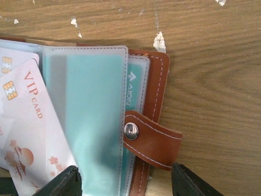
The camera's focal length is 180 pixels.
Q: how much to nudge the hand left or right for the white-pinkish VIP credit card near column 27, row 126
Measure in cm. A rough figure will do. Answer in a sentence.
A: It's 6 centimetres left.
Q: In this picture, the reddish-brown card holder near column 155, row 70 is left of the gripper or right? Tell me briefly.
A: Right, as far as I can tell.
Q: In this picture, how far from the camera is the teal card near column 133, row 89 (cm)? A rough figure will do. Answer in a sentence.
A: It's about 10 centimetres away.
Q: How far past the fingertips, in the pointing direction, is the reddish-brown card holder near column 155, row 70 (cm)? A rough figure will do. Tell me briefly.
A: 3 centimetres from the fingertips.
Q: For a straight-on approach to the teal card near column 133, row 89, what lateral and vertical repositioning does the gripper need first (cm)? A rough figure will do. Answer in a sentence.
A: Adjust 0 centimetres right and 4 centimetres up.
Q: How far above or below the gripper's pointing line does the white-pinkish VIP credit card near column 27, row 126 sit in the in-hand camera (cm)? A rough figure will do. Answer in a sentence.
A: Jog 1 centimetre up.
